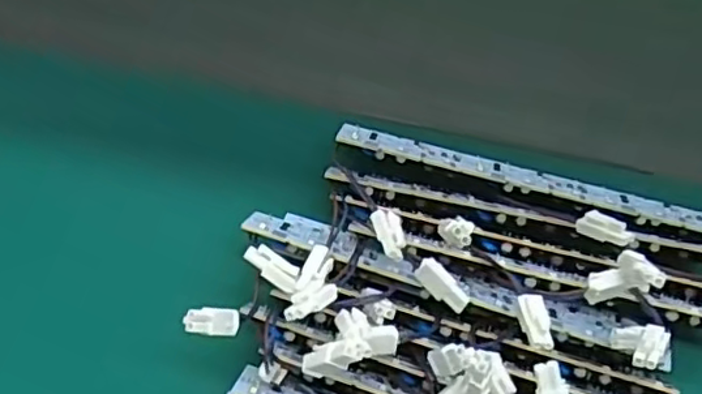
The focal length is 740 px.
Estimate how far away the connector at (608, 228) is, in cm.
33.1
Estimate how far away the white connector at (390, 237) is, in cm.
32.1
